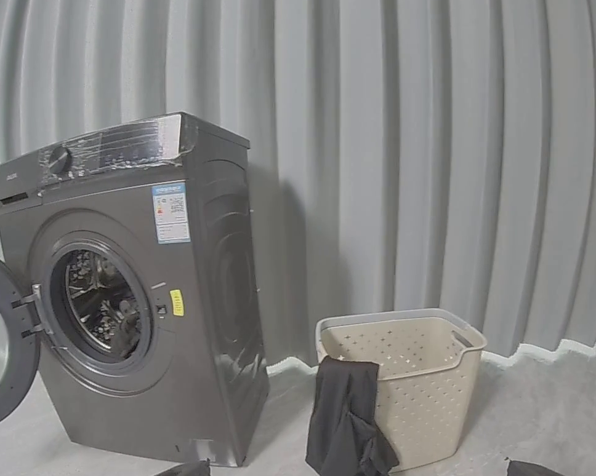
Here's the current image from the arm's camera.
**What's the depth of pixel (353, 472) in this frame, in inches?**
The depth is 21.5 inches.

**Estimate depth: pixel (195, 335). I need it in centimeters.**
Approximately 64.3 centimeters.

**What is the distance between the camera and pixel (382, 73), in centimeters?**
Close to 99.1 centimeters.

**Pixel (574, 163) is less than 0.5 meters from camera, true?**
no

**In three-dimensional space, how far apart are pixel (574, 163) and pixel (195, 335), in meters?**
Around 1.379 meters, point to point.

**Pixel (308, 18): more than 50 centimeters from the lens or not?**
yes

